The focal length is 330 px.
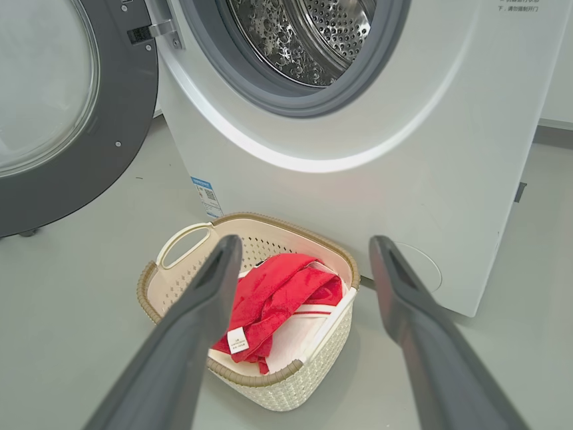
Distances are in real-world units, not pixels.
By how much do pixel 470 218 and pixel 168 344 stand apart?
0.36m

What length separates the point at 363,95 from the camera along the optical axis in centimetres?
36.0

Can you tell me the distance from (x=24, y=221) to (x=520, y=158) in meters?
0.56

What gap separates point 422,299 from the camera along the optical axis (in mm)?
78

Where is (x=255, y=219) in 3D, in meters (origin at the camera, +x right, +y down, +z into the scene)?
(-0.050, 0.008, 0.526)

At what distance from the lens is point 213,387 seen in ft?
1.50

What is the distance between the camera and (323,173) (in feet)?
1.43

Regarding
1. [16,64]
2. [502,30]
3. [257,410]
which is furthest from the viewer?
[257,410]

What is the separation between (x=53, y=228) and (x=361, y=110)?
86.8 cm

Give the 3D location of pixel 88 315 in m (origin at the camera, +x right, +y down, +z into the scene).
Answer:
(-0.367, 0.186, 0.605)

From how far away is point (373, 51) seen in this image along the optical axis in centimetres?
31.9

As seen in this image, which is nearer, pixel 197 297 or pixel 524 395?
pixel 197 297

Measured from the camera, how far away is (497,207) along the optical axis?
32.8 centimetres

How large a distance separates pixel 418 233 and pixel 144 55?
0.43 meters

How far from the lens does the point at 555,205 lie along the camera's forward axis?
24.72 inches

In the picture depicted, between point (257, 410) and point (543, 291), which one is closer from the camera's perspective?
point (257, 410)

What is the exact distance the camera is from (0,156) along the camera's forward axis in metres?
0.36

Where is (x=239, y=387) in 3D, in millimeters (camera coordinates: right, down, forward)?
(-53, 193, 366)

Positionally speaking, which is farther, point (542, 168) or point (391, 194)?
point (542, 168)

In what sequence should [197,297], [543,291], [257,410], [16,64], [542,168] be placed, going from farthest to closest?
[542,168] → [543,291] → [257,410] → [16,64] → [197,297]

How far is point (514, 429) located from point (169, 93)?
1.925 feet

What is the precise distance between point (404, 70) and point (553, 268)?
1.442 feet

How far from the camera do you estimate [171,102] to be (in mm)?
546
